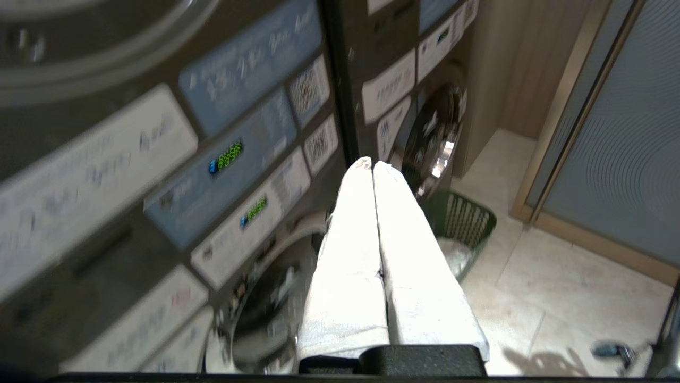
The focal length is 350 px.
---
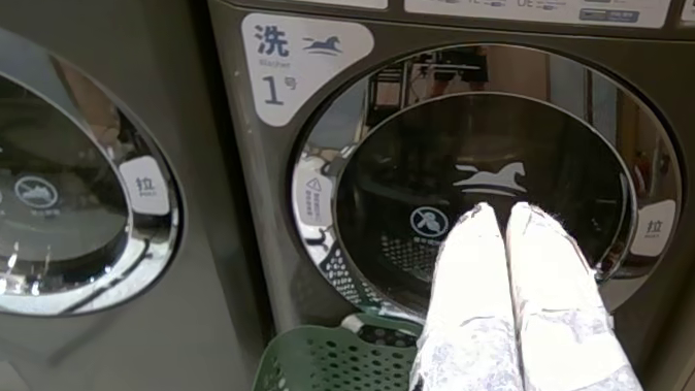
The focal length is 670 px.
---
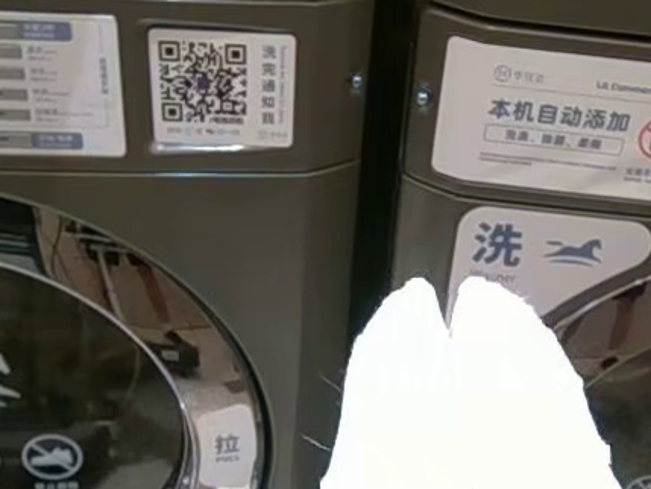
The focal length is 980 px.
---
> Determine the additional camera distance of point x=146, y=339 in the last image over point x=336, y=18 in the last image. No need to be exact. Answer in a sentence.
Point x=146, y=339 in the last image is 0.13 meters farther back.
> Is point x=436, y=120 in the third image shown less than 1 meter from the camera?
yes
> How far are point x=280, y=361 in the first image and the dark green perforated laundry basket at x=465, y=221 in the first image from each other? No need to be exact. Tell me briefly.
About 0.90 meters, straight-line.
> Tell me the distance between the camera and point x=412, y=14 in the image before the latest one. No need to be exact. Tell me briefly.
0.73 meters or so.
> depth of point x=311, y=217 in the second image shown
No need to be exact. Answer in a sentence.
Its depth is about 0.96 meters.
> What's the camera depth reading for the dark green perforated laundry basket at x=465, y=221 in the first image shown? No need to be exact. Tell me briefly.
Around 1.41 meters.
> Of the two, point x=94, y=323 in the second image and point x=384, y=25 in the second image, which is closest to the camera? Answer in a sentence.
It looks like point x=384, y=25 in the second image is nearer.
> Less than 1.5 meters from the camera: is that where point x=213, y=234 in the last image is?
yes
